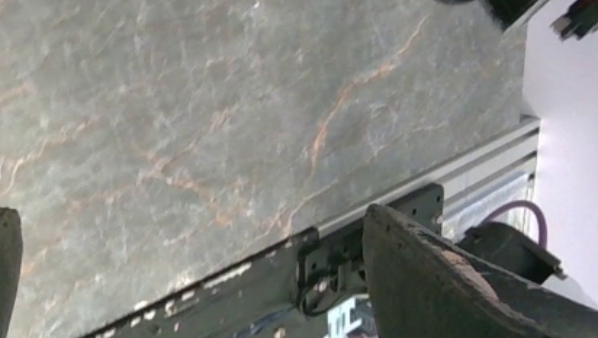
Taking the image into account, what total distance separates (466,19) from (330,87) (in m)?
0.198

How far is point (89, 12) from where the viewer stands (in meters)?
0.349

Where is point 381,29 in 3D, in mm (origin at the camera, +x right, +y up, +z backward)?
(67, 119, -545)

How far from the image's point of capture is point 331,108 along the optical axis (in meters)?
0.526

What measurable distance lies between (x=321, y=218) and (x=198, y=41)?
0.689 ft

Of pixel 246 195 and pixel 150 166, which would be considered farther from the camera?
pixel 246 195

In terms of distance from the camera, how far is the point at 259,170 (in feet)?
1.587

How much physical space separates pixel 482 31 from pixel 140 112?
1.328ft

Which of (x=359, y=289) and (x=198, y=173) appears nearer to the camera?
(x=198, y=173)

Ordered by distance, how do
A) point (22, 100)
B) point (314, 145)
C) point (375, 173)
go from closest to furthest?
point (22, 100), point (314, 145), point (375, 173)

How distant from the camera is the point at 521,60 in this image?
733 millimetres

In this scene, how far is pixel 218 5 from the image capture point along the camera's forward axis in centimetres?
41.5

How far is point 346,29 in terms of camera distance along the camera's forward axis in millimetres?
514

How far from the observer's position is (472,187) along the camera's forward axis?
727 mm

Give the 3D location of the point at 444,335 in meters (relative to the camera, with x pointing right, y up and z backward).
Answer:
(0.022, -0.026, -0.105)

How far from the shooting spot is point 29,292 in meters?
0.368

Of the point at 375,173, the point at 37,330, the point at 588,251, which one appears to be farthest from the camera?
the point at 588,251

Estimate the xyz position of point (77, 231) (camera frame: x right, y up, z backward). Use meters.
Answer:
(-0.139, -0.040, -0.381)

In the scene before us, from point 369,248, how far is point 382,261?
0.010m

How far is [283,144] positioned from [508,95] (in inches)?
13.54

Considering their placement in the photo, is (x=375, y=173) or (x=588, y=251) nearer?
(x=375, y=173)

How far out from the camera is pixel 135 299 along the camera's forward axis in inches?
16.92

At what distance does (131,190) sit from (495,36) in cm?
44.6
